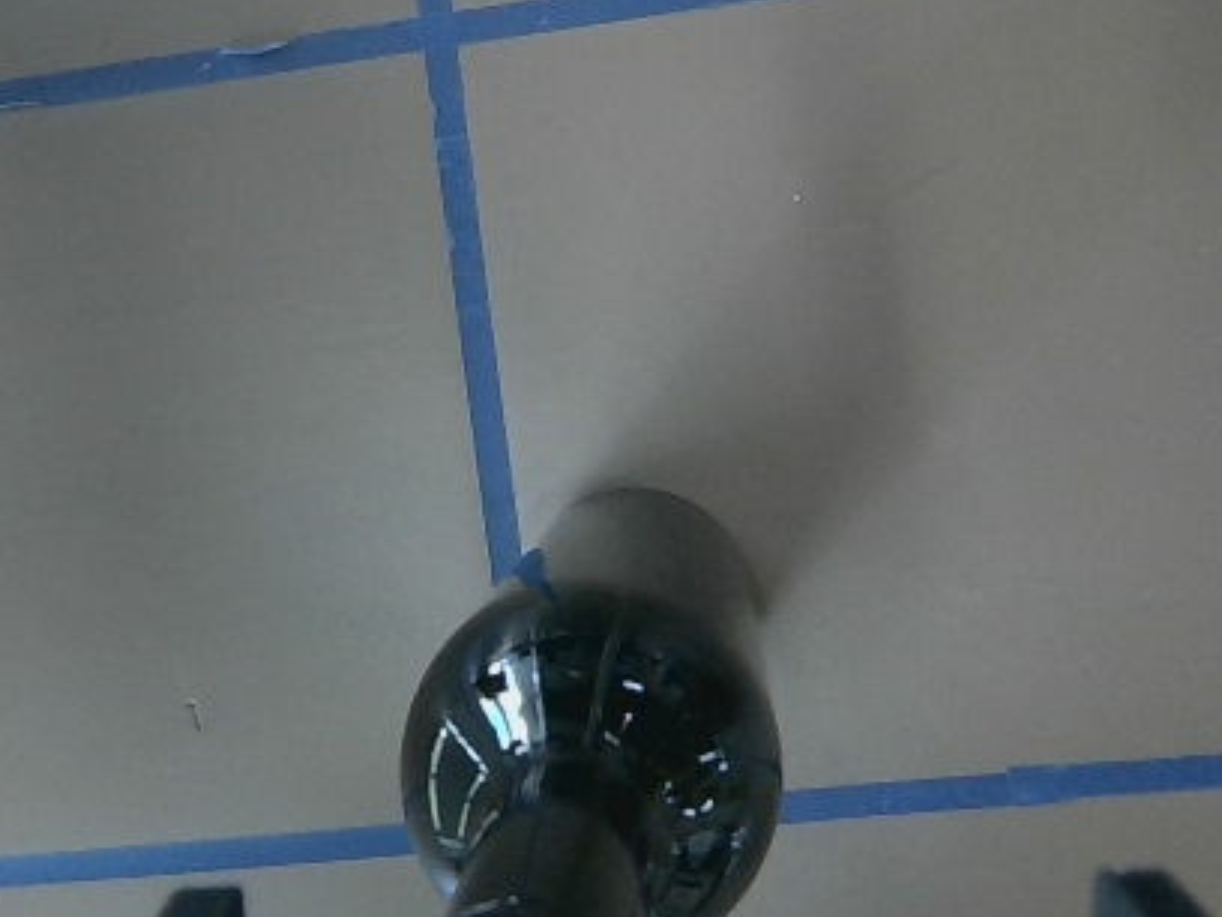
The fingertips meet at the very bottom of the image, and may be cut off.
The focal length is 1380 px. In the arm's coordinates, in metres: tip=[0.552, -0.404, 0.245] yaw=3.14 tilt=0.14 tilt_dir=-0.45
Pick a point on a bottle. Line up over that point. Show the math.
Bottle: at (597, 726)
Where the gripper would land: (689, 718)
Gap right in the image ≈ -0.015 m
Gap up in the image ≈ 0.000 m
Image right, in the arm's axes = (cos(yaw), sin(yaw)) = (cos(3.14), sin(3.14)) = (-1.000, 0.002)
Image up, in the arm's axes = (-sin(yaw), cos(yaw)) = (-0.002, -1.000)
Move = gap right × image right + gap up × image up = -0.015 × (-1.000, 0.002) + 0.000 × (-0.002, -1.000) = (0.015, 0.000) m
Goal = tip + move = (0.552, -0.404) + (0.015, 0.000) = (0.567, -0.404) m
Distance to move = √(0.015² + 0.000²) = 0.015 m
Lined up before moving (within 0.02 m)? 0.015 < 0.02, so yes
